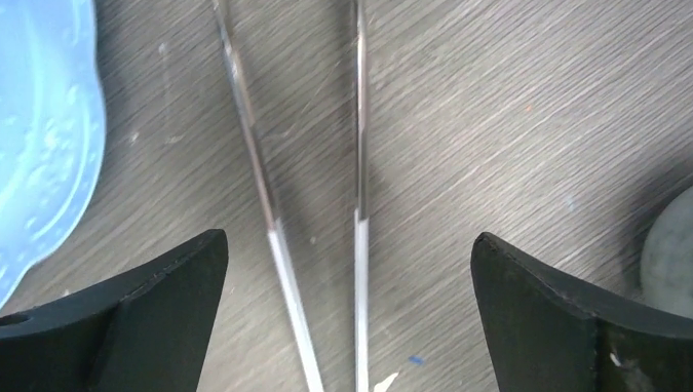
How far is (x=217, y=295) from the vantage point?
0.145 metres

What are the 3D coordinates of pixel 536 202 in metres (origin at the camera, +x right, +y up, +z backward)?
(0.095, -0.003, -0.220)

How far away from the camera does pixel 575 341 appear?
3.17 inches

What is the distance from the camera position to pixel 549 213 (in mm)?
222

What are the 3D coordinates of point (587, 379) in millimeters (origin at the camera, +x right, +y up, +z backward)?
(42, -32, -76)

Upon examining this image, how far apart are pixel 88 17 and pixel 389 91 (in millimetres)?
127

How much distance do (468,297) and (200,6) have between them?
0.189 meters

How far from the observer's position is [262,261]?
0.220 m

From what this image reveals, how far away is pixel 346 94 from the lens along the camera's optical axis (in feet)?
0.674

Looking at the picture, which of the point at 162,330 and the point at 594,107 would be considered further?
the point at 594,107

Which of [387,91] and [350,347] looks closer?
[387,91]

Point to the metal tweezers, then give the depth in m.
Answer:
(264,193), 0.213 m

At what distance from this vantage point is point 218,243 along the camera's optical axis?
14.4 centimetres

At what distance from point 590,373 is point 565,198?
6.42 inches

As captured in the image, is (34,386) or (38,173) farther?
(38,173)

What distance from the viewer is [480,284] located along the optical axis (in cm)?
13.9

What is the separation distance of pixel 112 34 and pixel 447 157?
0.162 m

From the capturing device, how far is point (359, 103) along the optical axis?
0.206 metres
